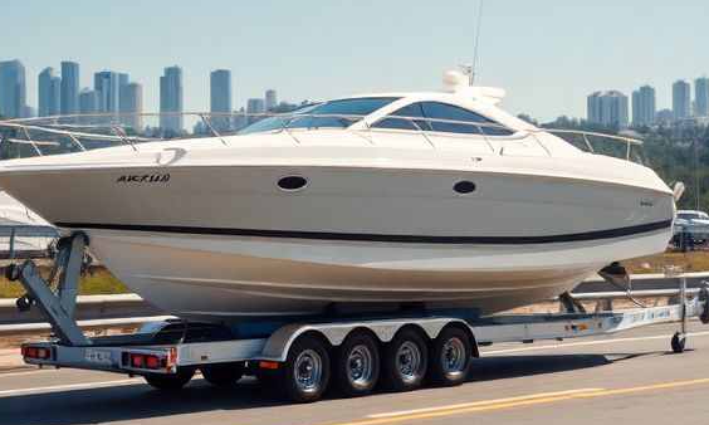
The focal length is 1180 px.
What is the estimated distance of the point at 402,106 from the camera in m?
13.2

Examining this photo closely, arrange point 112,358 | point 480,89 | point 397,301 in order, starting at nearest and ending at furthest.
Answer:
point 112,358 → point 397,301 → point 480,89

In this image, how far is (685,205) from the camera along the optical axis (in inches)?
3044

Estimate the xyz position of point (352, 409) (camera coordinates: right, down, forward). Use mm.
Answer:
(-18, 1848, 11123)

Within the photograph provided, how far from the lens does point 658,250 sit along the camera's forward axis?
52.5 ft

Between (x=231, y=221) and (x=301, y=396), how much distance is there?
1818 mm

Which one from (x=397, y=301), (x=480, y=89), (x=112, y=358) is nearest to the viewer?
(x=112, y=358)

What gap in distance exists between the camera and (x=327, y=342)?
1171cm

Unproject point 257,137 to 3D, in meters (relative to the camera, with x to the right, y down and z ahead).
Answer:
(-0.98, -0.75, 11.84)

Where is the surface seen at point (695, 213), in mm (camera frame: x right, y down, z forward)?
(15506, 26, 53527)

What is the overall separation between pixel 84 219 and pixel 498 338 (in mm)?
4893

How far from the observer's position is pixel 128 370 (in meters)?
10.9

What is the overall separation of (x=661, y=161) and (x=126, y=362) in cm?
980

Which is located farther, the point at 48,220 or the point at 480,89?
the point at 480,89

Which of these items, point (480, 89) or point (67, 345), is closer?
point (67, 345)

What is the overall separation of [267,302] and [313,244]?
886mm

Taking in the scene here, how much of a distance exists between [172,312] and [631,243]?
6435 millimetres

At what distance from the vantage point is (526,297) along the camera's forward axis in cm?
1493

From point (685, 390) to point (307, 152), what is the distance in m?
4.62

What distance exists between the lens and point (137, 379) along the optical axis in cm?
1401

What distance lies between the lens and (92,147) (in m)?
11.7

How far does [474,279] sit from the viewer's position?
13.6 meters
